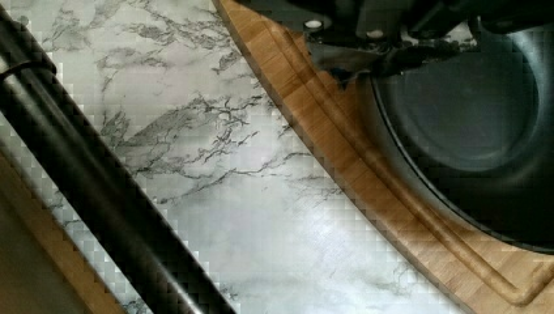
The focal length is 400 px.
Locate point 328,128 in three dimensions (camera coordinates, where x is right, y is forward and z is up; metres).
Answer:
(0.025, 0.221, 0.013)

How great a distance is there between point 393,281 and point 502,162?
92 mm

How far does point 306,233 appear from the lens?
9.07 inches

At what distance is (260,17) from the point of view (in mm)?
224

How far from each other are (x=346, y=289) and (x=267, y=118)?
108 mm

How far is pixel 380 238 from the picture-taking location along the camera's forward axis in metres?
0.23

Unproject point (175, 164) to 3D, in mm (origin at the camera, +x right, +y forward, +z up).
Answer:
(-60, 226, -6)

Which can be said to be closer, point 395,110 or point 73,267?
point 73,267

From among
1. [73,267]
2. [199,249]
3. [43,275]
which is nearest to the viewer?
[43,275]

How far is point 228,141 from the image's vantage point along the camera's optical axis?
23.1cm

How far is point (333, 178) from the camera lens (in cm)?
23.4

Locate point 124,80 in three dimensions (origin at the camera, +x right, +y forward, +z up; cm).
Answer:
(-9.0, 22.9, 4.1)

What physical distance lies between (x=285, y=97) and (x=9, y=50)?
0.411ft

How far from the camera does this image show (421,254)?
0.721 ft

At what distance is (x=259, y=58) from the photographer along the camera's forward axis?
221 millimetres

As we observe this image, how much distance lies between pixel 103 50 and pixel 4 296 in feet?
0.46

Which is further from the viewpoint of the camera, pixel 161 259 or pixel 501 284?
pixel 501 284

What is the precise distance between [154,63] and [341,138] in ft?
0.38

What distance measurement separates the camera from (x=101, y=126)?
8.85 inches

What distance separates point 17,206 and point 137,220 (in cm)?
9.9

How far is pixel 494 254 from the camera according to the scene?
0.739 ft

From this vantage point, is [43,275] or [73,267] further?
[73,267]

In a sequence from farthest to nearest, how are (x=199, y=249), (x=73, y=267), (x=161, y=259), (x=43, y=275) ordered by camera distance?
(x=199, y=249)
(x=73, y=267)
(x=43, y=275)
(x=161, y=259)
